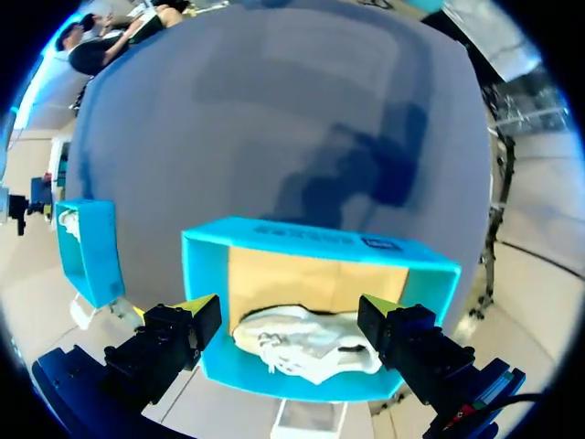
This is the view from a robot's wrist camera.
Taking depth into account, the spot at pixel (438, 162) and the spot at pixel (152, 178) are 623 mm apart.
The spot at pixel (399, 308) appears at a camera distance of 79 mm.
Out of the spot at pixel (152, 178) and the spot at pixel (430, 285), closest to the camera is the spot at pixel (430, 285).
